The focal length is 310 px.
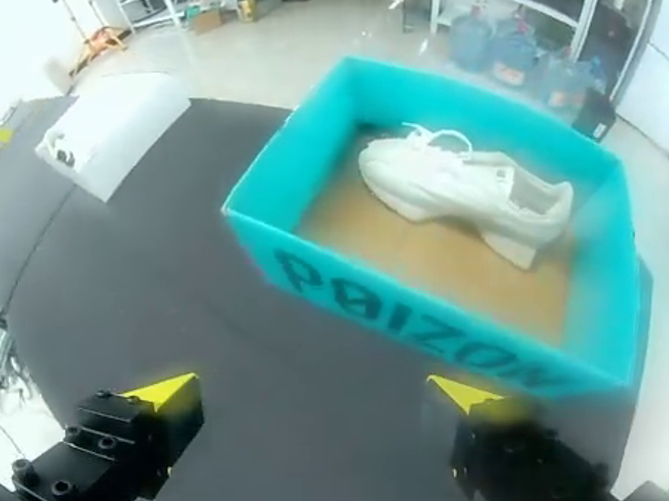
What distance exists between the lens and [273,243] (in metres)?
0.27

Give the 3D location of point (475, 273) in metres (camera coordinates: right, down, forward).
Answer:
(0.180, 0.027, 0.371)

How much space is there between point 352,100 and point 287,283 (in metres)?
0.28

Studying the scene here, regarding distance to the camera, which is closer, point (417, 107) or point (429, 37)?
point (417, 107)

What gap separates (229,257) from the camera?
0.42 metres

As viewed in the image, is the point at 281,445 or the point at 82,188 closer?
the point at 281,445

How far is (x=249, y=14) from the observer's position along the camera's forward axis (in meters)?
2.43

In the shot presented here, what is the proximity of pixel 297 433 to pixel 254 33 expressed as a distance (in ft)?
10.30

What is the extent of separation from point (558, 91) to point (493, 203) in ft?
6.53

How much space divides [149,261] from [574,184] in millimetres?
649

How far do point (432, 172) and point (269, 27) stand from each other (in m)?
2.98

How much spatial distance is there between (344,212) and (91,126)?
22.98 inches

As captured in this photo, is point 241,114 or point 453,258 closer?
point 453,258

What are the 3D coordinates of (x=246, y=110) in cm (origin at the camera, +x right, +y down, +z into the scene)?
(-17.1, -28.2, 56.5)

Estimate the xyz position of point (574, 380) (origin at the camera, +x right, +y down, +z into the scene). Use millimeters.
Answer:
(214, 109, 197)

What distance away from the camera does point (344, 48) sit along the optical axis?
204.7 centimetres

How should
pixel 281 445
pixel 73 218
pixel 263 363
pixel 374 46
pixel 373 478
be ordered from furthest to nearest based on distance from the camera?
pixel 374 46, pixel 73 218, pixel 263 363, pixel 281 445, pixel 373 478

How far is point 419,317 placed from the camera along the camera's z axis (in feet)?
0.82

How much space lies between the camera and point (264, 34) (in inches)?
91.34

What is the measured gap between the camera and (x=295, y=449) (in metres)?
0.30

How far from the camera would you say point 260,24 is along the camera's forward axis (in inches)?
96.85

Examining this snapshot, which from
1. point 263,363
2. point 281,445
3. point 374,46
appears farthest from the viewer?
point 374,46

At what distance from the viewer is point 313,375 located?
1.119ft
